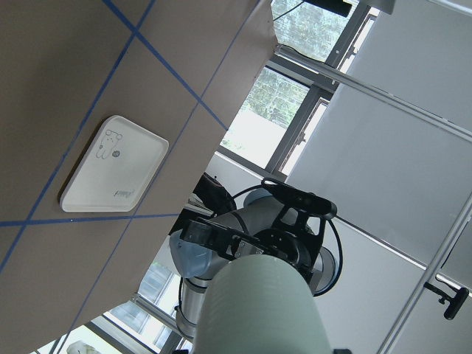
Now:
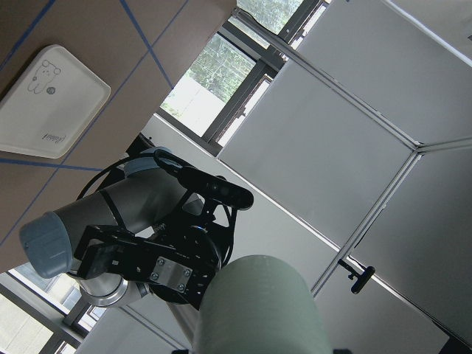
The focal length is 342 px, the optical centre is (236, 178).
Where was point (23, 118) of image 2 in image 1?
[96, 181]
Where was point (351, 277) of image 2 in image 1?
[442, 301]
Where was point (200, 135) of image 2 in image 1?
[263, 167]
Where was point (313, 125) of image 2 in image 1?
[377, 140]
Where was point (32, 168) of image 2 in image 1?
[109, 222]
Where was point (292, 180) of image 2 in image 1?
[363, 201]
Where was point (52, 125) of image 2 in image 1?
[121, 182]
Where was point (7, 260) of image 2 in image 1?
[97, 307]
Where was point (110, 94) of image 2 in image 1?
[169, 146]
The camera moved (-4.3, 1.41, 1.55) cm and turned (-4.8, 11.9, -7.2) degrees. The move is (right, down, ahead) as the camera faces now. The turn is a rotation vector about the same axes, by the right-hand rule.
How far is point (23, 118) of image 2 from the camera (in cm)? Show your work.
Same point in image 1: (96, 181)
Lens distortion: small
With the camera's turn undone = (96, 181) rotated by (4.8, -11.9, 7.2) degrees = (6, 126)
Parallax in x = 6 - 23 = -17 px
Pixels from centre = 6 - 236 = -230 px
Depth = (focal length * move right - pixels from centre * move ahead) / parallax = (342 * (-4.3) - (-230) * 1.55) / (-17) = (-1470.6 - (-356.5)) / (-17) = -1114.1 / (-17) = 65.5 cm
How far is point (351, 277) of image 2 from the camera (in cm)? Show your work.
Same point in image 1: (442, 301)
Lens distortion: small
With the camera's turn undone = (442, 301) rotated by (4.8, -11.9, 7.2) degrees = (338, 278)
Parallax in x = 338 - 351 = -13 px
Pixels from centre = 338 - 236 = 102 px
Depth = (focal length * move right - pixels from centre * move ahead) / parallax = (342 * (-4.3) - 102 * 1.55) / (-13) = (-1470.6 - 158.1) / (-13) = -1628.7 / (-13) = 125.3 cm
